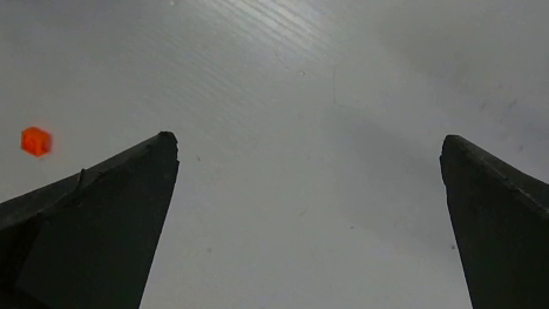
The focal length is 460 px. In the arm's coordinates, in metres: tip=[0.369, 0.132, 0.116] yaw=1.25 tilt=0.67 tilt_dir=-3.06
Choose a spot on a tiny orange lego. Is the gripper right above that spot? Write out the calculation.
Tiny orange lego: pixel (36, 141)
Where the gripper would land: (374, 71)
Error right in the image ≈ -0.243 m
Error up in the image ≈ -0.067 m
Image right, in the arm's axes = (cos(yaw), sin(yaw)) = (cos(1.25), sin(1.25)) = (0.315, 0.949)
Image up, in the arm's axes = (-sin(yaw), cos(yaw)) = (-0.949, 0.315)
Move = error right × image right + error up × image up = -0.243 × (0.315, 0.949) + (-0.067) × (-0.949, 0.315) = (-0.013, -0.252) m
Target = tip + move = (0.369, 0.132) + (-0.013, -0.252) = (0.356, -0.120) m
Distance to move = √((-0.013)² + (-0.252)²) = 0.252 m
Lined up (within 0.02 m)? 0.252 ≥ 0.02, so no
